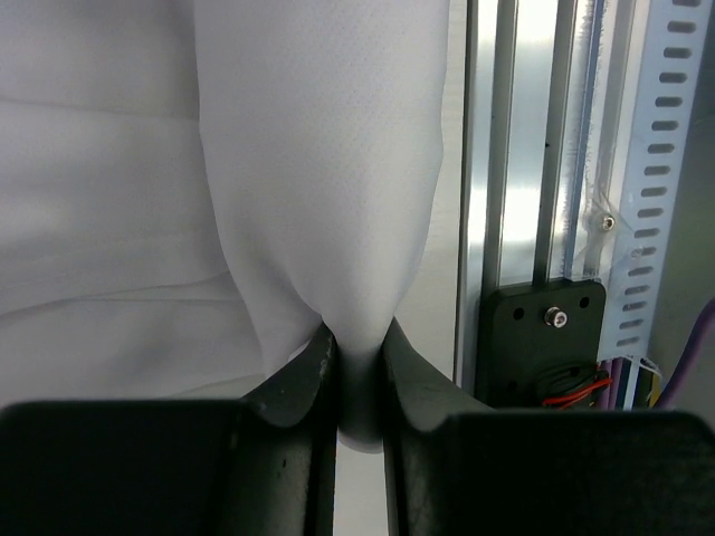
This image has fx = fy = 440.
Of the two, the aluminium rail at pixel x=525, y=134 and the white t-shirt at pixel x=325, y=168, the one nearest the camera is the white t-shirt.
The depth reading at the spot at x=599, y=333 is 23.3 cm.
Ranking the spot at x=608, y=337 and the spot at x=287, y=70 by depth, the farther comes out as the spot at x=608, y=337.
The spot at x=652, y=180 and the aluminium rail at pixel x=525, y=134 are 8.3 cm apart.
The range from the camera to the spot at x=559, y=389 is 23.4 cm.
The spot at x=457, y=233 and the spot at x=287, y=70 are 11.8 cm apart.
